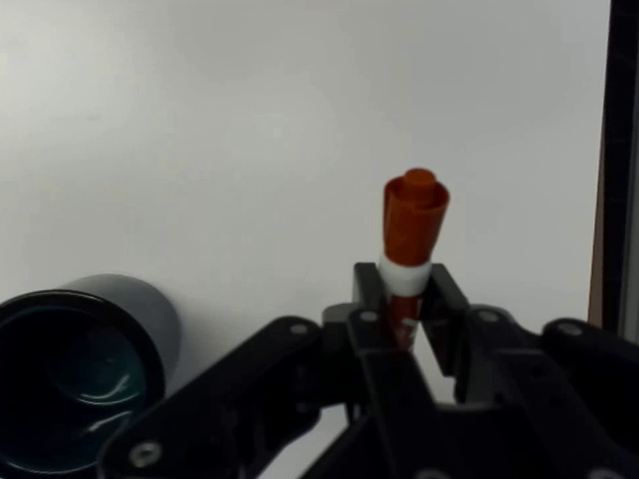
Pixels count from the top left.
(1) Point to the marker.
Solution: <414, 230>
